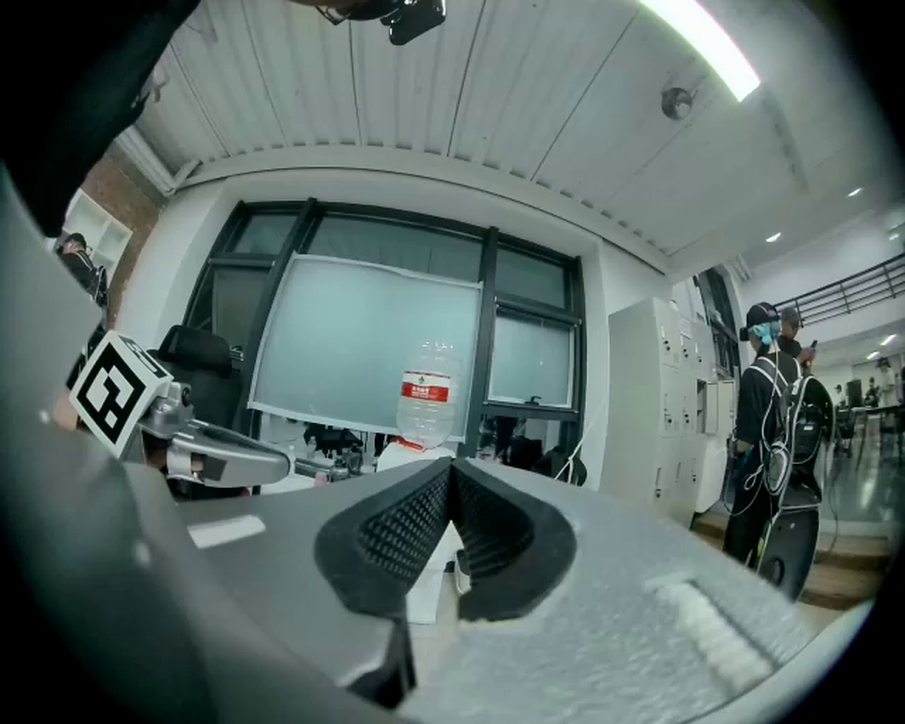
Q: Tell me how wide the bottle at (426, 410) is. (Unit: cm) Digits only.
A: 20.9
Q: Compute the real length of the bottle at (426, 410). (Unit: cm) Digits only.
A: 39.5
